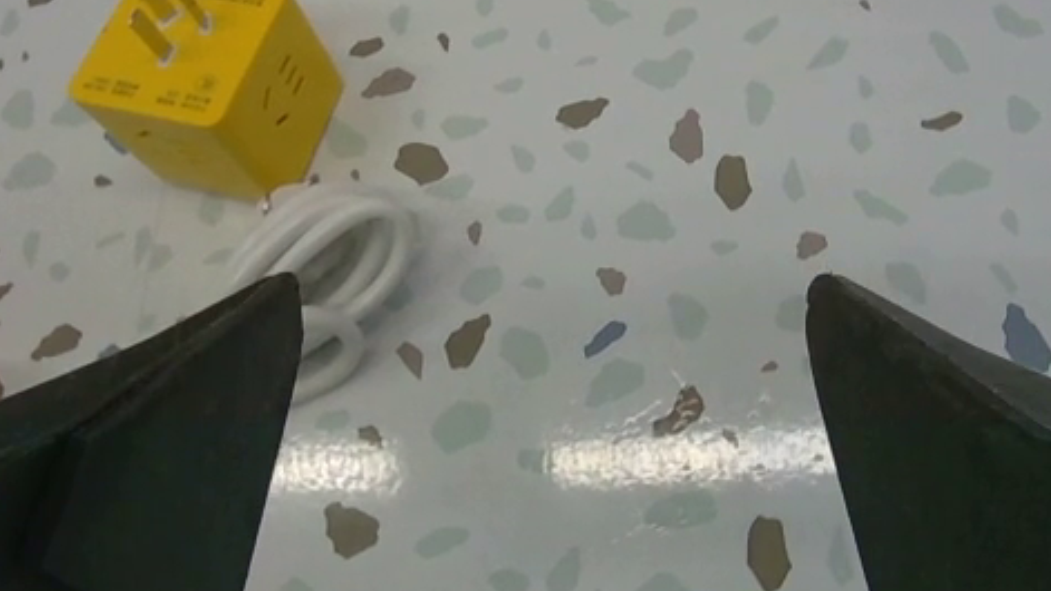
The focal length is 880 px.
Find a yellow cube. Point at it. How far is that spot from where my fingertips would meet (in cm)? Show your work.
Where the fingertips would meet: at (551, 297), depth: about 14.9 cm
Yellow cube: at (213, 79), depth: about 27.8 cm
Forward = object depth - fingertip depth = 27.8 - 14.9 = 12.9 cm
Right of the fingertips: about -10.9 cm
Down from the fingertips: about -5.4 cm
Straight-line distance = sqrt(forward^2 + right^2 + down^2) = sqrt(12.9^2 + (-10.9)^2 + (-5.4)^2) = 17.7 cm
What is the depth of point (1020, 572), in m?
0.080
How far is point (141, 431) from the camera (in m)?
0.094
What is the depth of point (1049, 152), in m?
0.292
